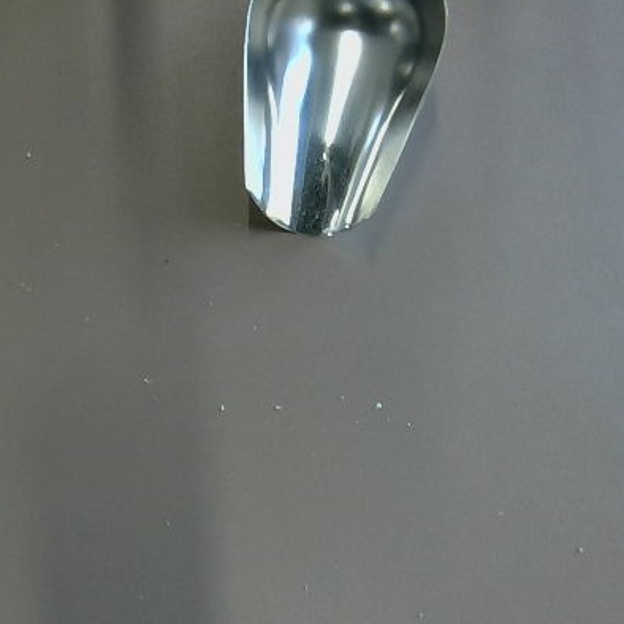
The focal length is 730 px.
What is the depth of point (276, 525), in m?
0.373
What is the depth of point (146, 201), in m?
0.394
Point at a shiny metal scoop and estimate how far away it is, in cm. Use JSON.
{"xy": [346, 27], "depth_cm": 37.4}
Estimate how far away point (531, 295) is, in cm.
37.7
